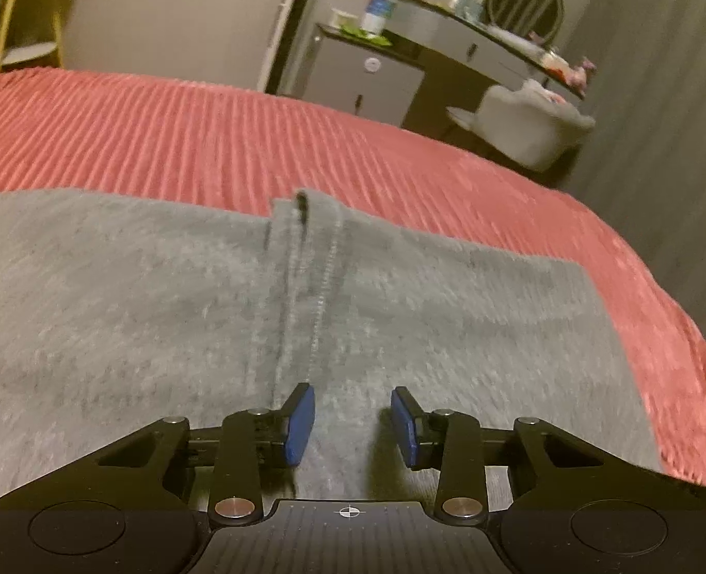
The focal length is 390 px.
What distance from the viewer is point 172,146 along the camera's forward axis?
331mm

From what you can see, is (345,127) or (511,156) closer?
(345,127)

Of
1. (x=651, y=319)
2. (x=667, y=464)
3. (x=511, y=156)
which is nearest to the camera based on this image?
(x=667, y=464)

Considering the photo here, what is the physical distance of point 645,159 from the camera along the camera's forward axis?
1167 millimetres

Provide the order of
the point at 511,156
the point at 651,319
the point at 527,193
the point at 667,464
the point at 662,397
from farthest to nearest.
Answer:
the point at 511,156 → the point at 527,193 → the point at 651,319 → the point at 662,397 → the point at 667,464

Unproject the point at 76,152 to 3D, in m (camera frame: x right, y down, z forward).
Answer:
(-0.256, -0.129, 0.279)

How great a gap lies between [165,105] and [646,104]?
5.650ft

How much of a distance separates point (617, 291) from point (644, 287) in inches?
5.92

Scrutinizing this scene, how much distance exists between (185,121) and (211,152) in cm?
7.9

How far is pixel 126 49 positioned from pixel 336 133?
1673mm

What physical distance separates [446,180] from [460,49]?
1.166m

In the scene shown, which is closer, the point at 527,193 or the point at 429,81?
the point at 527,193

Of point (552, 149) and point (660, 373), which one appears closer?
point (660, 373)

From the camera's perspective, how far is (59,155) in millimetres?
269

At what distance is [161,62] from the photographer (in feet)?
4.831

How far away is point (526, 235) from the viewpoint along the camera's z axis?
0.473 m

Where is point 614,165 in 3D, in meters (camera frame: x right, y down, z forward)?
(1.109, -0.535, 1.322)

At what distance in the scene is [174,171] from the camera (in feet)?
0.992

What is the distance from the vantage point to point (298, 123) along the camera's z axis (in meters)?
0.460

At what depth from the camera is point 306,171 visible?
37.2 cm

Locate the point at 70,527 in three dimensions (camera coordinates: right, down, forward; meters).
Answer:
(-0.050, 0.041, 0.044)

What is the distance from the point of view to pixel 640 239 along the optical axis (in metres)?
1.190

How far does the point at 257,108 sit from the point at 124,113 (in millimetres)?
174
